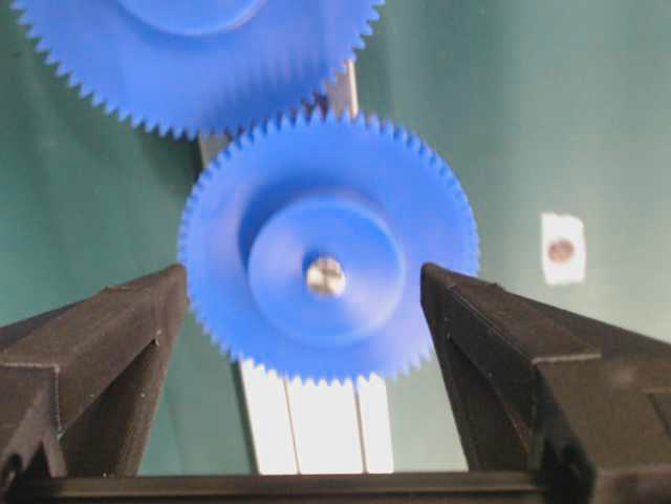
Comparing the small white tag with the small gear, the object at greater depth is the small white tag.
A gripper closing on the small gear needs an opening of about 0.101 m.
distance from the small gear at [327, 260] to the small white tag at [562, 249] is roughly 0.131 m
